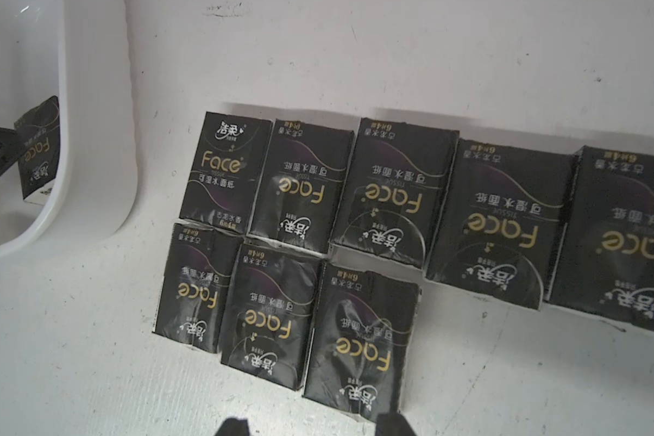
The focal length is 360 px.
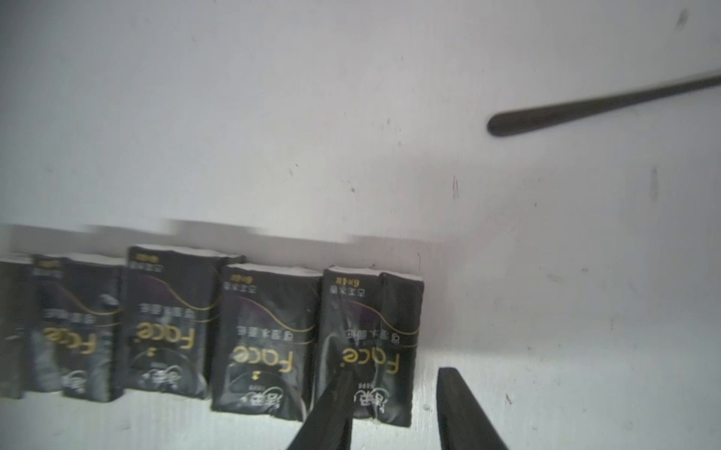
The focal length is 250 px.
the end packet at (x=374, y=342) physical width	4 centimeters
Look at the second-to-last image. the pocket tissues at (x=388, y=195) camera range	17 centimeters
